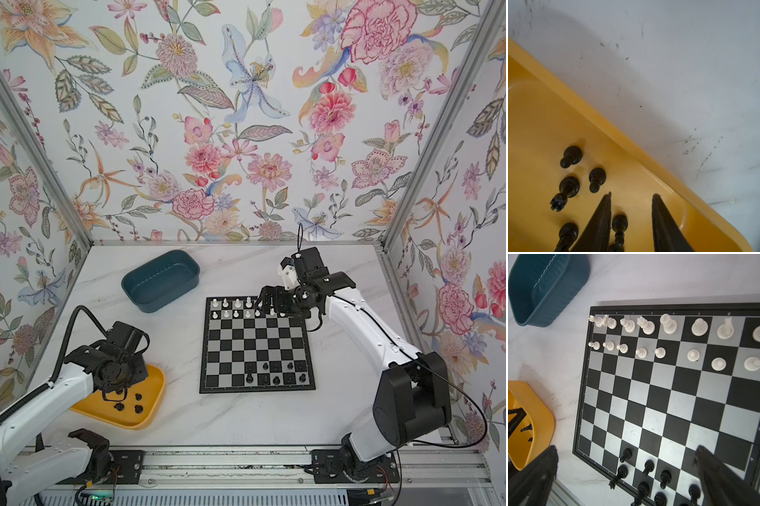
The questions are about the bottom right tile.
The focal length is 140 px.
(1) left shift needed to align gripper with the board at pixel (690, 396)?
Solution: no
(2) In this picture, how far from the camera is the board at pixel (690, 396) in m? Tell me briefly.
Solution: About 0.208m.
